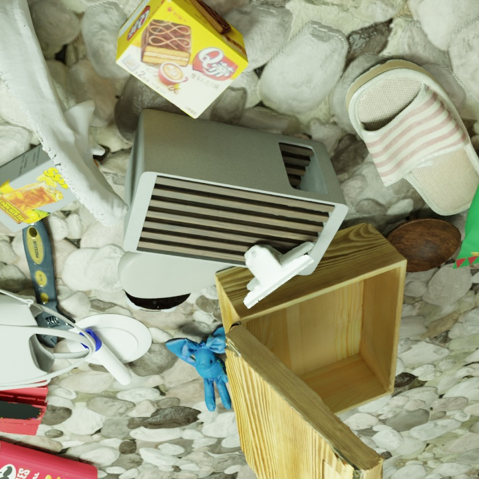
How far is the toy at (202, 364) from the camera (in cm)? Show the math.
Edges: (191, 340), (211, 411)
Real span across the view ~ 12.0 cm
Span in the image = sqrt((211 - 191)**2 + (411 - 340)**2) = 74 px
Focal length ~ 610 px
Distance from the camera = focal length * real span / span in the image = 610 * 12.0 / 74 = 98.9 cm
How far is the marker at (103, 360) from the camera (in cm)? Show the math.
Edges: (81, 331), (129, 384)
Real span across the view ~ 11.3 cm
Span in the image = sqrt((129 - 81)**2 + (384 - 331)**2) = 72 px
Distance from the camera = focal length * real span / span in the image = 610 * 11.3 / 72 = 95.7 cm
